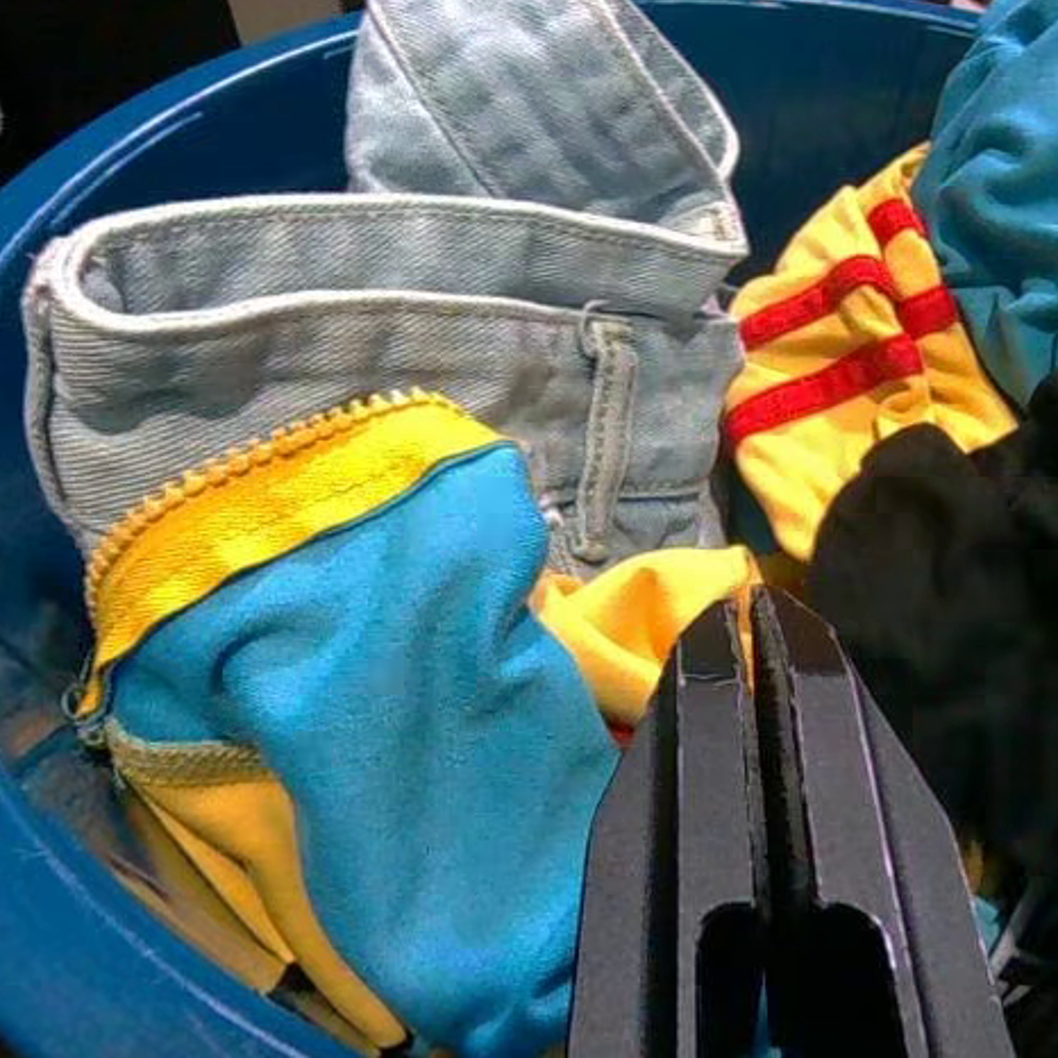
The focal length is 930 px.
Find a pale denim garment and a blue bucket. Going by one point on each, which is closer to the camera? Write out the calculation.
Pale denim garment: at (534, 241), depth ≈ 18.5 cm
Blue bucket: at (35, 886), depth ≈ 10.0 cm
Depths: 10.0 < 18.5
Closer to the camera: blue bucket
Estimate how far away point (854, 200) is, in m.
0.262
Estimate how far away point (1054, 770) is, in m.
0.149
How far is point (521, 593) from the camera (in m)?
0.145
